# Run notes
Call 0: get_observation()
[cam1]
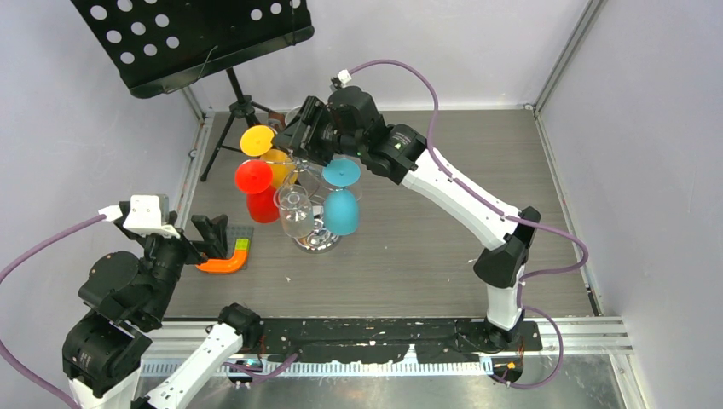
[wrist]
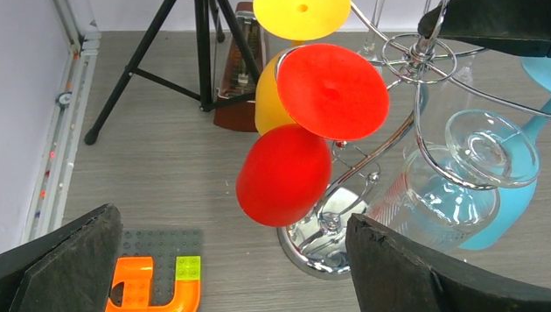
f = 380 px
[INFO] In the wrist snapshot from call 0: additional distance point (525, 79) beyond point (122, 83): 279 mm
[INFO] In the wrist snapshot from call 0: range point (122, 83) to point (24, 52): 199 mm
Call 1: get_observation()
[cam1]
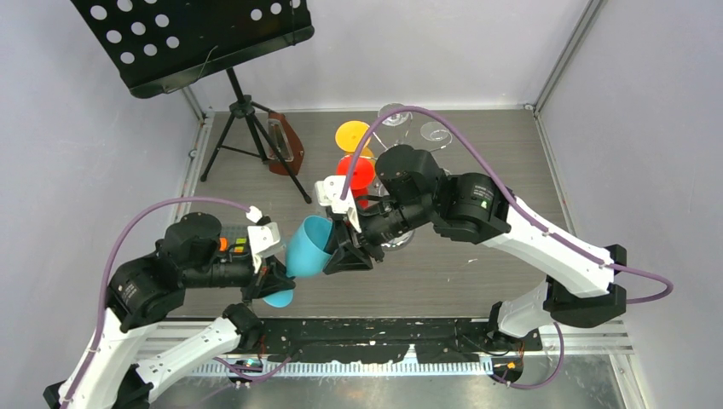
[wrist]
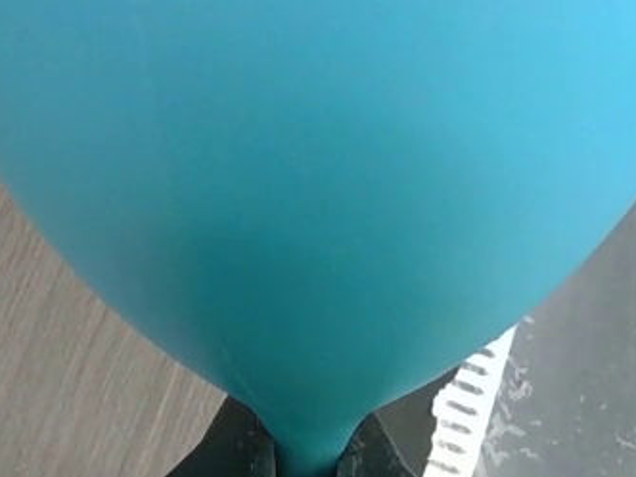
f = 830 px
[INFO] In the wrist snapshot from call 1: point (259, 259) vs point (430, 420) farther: point (430, 420)
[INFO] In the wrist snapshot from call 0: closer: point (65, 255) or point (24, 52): point (65, 255)
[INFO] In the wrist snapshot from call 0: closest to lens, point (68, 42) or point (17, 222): point (17, 222)
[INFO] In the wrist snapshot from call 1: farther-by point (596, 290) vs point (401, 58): 423 mm
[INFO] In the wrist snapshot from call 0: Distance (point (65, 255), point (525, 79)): 928 mm
